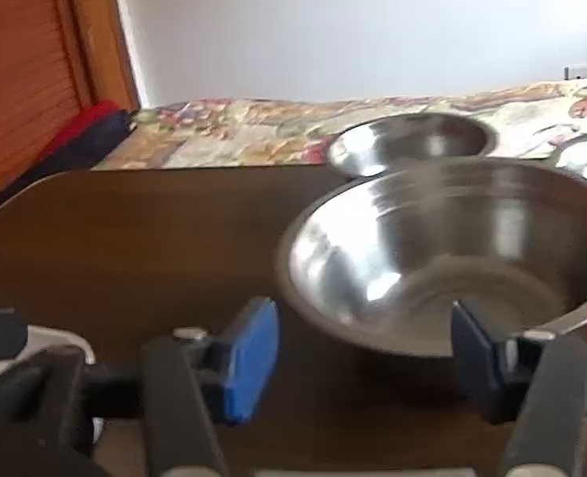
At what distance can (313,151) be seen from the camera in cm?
120.4

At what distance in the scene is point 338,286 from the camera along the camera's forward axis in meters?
0.288

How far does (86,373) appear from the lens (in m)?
0.089

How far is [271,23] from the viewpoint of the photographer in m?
2.108

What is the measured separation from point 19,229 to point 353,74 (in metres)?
1.788

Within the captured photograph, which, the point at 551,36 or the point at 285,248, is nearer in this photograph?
the point at 285,248

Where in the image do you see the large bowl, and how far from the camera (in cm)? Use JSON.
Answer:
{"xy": [464, 259], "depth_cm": 31.6}

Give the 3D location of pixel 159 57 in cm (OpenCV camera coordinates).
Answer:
(-57.9, -74.2, 233.2)

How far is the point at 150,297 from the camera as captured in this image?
14.22 inches

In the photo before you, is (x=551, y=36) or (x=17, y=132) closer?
(x=17, y=132)

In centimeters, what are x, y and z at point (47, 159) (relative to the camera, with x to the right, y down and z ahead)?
(-53.3, -15.5, 117.2)

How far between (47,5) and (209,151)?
1.744 ft

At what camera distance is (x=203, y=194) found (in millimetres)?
484

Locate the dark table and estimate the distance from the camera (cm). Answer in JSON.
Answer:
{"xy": [127, 240], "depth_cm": 43.9}

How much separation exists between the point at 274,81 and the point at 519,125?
1283 mm

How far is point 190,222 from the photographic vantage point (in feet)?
1.457

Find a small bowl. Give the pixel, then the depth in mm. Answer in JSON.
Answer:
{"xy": [412, 144], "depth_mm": 431}

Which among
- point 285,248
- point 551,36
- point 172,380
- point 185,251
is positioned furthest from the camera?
point 551,36

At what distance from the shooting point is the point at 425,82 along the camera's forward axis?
203.5 cm

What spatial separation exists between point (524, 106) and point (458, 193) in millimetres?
1014
